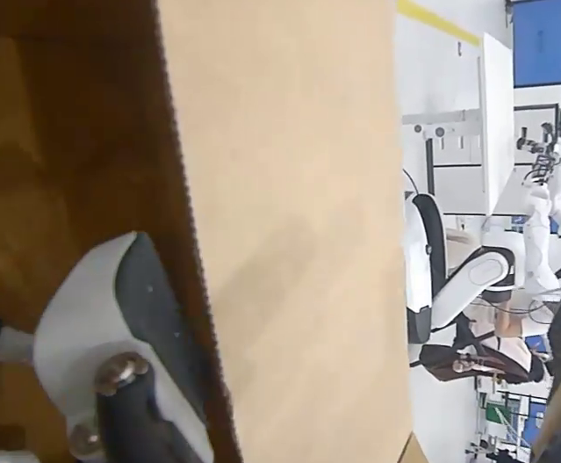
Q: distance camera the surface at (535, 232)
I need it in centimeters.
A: Roughly 141.0 centimeters from the viewpoint.
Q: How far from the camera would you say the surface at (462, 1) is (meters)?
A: The depth is 3.466 meters.
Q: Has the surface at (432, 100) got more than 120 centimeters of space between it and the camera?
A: yes
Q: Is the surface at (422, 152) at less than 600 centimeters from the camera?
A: yes
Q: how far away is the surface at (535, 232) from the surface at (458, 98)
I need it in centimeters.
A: Approximately 253.2 centimeters.
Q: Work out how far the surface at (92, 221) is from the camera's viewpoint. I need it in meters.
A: That's 0.231 meters.
